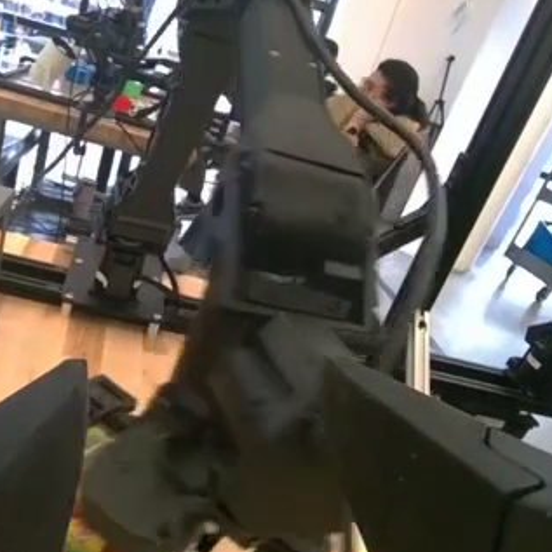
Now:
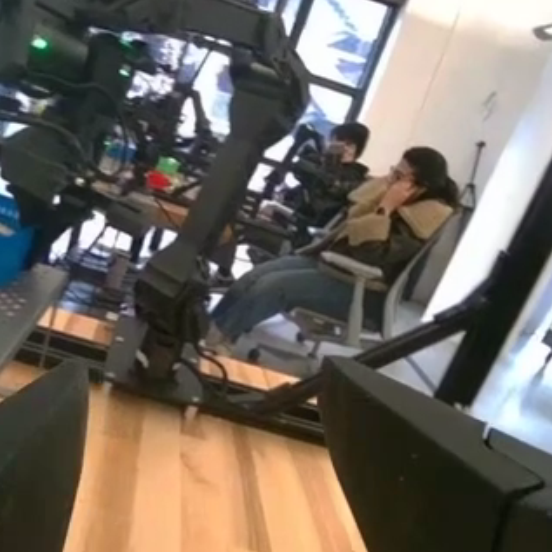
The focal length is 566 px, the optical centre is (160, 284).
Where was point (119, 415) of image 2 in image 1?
[79, 334]
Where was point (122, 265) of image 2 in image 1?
[89, 194]
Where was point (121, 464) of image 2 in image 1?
hidden
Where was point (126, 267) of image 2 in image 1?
[92, 196]
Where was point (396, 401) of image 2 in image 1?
on the gripper
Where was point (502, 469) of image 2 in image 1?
on the gripper
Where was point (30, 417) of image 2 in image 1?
on the gripper
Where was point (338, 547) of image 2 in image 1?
hidden
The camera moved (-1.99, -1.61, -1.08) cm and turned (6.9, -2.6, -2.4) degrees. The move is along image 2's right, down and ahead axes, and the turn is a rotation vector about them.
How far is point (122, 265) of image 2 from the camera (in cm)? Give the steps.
Match in image 1: (89, 194)
Lens distortion: small
Without the rotation = (89, 194) rotated by (-6.9, 2.6, 2.4) degrees = (118, 261)
Parallax in x = 118 - 122 = -4 px, too small to triangulate
Depth ≈ 290.2 cm
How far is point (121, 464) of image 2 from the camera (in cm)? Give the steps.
Match in image 1: hidden, so can't triangulate
Depth ≈ 56.4 cm
